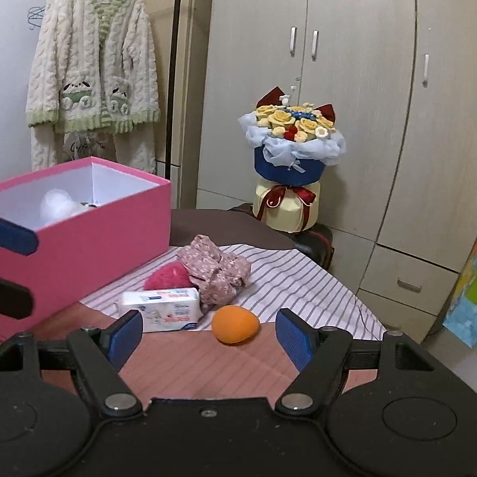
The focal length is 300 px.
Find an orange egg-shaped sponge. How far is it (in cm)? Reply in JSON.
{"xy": [234, 324], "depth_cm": 29.3}
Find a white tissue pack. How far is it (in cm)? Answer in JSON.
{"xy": [171, 309], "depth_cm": 30.0}
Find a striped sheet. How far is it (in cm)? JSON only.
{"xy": [285, 278], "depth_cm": 42.5}
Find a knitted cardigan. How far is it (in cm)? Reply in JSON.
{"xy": [93, 74], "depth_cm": 92.2}
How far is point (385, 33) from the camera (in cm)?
59.2
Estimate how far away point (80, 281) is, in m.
0.330
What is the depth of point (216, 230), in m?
0.531
